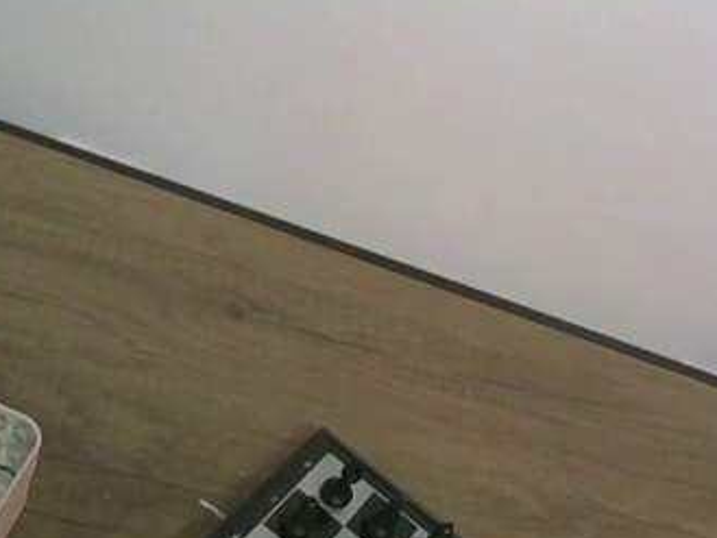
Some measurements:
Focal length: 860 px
1. nearer the camera? the spot at pixel <356, 486> or the spot at pixel <563, 388>
Reply in plain English.
The spot at pixel <356, 486> is closer to the camera.
2. Looking at this photo, what's the depth of the spot at pixel <332, 231>, in centimeters? Reply in plain English.
It's roughly 66.0 cm from the lens.
3. What's the camera depth reading for the spot at pixel <508, 417>, in centimeters? Reply in plain English.
57.6 cm or so.
4. How far is the spot at pixel <199, 190> from where the picture was taken, in centimeters? Reply in plain English.
Approximately 63.5 cm.
